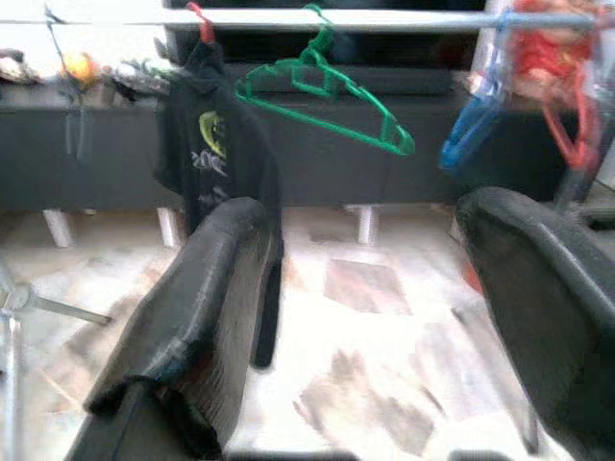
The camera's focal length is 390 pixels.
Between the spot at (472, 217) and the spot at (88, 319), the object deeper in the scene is the spot at (88, 319).
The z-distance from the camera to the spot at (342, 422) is eight hundred ninety-seven millimetres.
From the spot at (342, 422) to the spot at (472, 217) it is nine hundred twenty-six millimetres.
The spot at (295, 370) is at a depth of one thousand fourteen millimetres.
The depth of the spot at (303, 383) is nine hundred eighty-one millimetres.
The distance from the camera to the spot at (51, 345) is one thousand sixty-four millimetres.
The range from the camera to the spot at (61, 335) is one thousand ninety-five millimetres.
